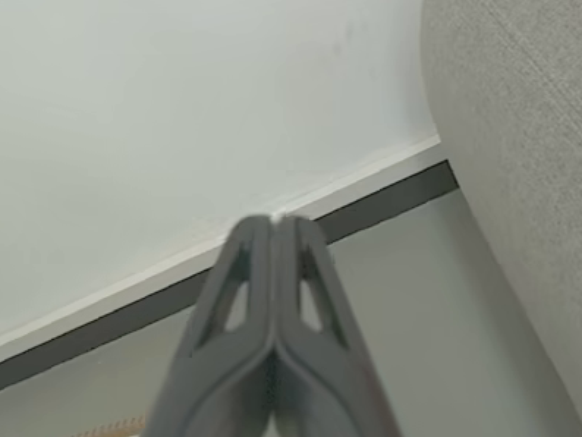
Report the depth value at the surface at x=427, y=387. Use mm. around 610 mm
Of the two, the surface at x=18, y=255 and the surface at x=31, y=34, which is closest to the camera? the surface at x=31, y=34
camera to the surface at x=433, y=368 distance pls
Use mm. around 622 mm
The surface at x=157, y=140 is how far from the surface at x=31, y=34, in mm? around 145 mm
Which of these is closer to the viewer: the surface at x=153, y=157 or the surface at x=431, y=426? the surface at x=431, y=426
Checking: how far is the surface at x=157, y=140 from my camera right now, in mm? around 668 mm
